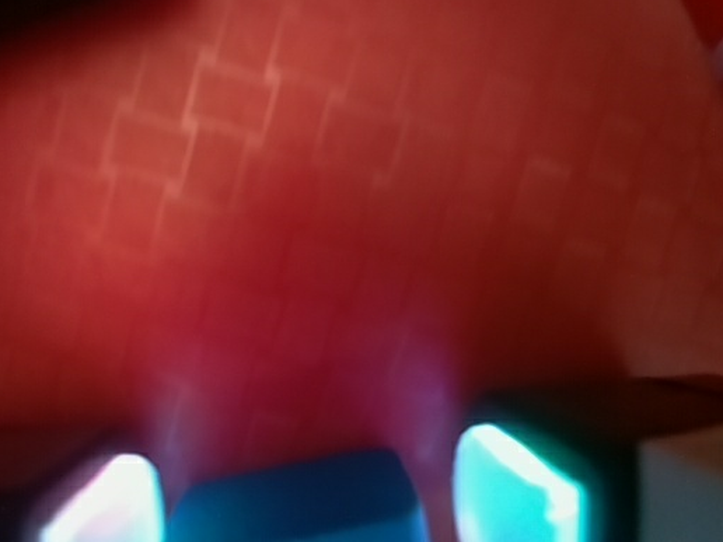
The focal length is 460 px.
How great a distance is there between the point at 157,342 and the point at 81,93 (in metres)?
0.037

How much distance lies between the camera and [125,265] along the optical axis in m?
0.062

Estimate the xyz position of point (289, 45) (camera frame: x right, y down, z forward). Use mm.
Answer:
(-10, -32, 63)

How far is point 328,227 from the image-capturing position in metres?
0.067

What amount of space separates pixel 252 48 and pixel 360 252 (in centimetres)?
3.3

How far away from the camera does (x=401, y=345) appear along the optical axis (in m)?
0.070

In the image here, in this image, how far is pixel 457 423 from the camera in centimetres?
7.3

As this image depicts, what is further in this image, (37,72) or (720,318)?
(720,318)

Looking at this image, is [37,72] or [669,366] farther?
[669,366]

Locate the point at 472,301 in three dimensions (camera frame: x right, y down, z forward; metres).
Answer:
(0.017, 0.005, 0.071)

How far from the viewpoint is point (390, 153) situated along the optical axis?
0.220 ft

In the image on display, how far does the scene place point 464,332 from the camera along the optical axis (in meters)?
0.072

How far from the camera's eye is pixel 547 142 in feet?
0.233

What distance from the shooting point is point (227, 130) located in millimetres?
63

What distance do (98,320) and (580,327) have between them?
0.073 meters

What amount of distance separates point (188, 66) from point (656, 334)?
0.272 ft
